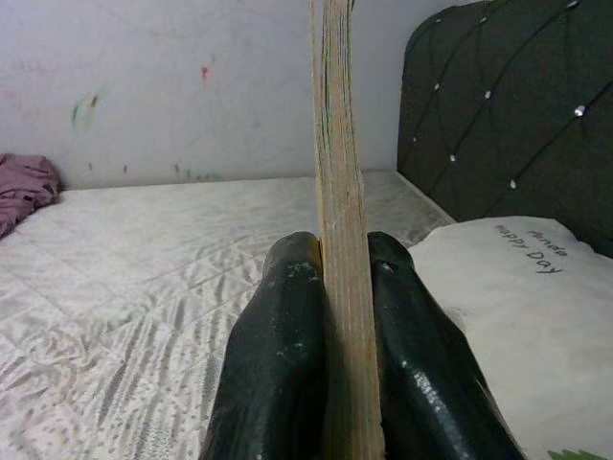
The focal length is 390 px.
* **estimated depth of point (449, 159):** 43 inches
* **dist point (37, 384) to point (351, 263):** 28 inches
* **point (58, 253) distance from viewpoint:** 38 inches
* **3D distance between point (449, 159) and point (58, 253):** 42 inches
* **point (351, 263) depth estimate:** 3 inches
